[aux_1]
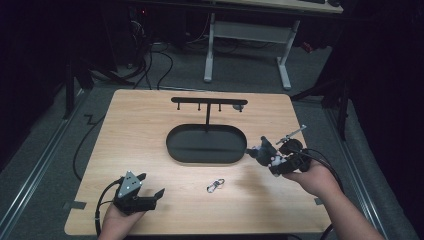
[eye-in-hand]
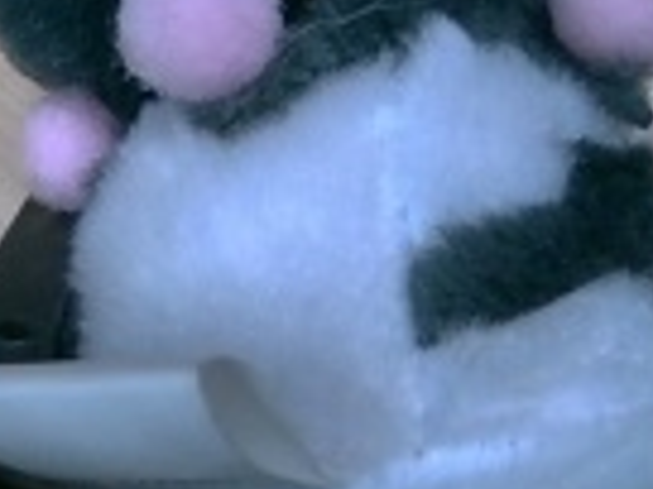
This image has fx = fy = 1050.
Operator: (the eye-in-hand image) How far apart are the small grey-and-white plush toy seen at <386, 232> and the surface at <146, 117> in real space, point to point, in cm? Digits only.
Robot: 2.1
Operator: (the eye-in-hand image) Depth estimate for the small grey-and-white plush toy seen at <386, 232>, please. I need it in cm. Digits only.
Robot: 6.3
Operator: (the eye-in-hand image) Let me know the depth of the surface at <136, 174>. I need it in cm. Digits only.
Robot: 7.2
